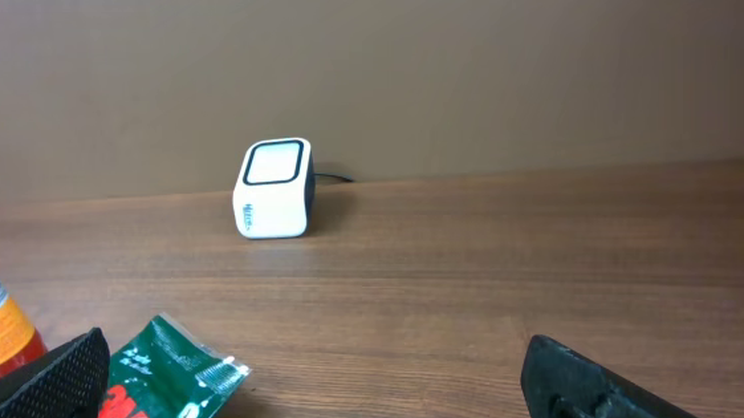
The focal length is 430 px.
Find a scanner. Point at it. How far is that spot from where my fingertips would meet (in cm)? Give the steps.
Where the fingertips would meet: at (314, 355), depth ≈ 9.5 cm
Scanner: at (273, 189), depth ≈ 51.7 cm
Forward = object depth − fingertip depth = 51.7 − 9.5 = 42.2 cm
Right of the fingertips ≈ -5.0 cm
Down from the fingertips ≈ -4.5 cm
Distance = √(forward² + right² + down²) = √(42.2² + (-5.0)² + (-4.5)²) = 42.7 cm
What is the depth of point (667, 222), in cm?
43.9
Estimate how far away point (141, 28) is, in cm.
60.1
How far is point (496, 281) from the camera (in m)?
0.396
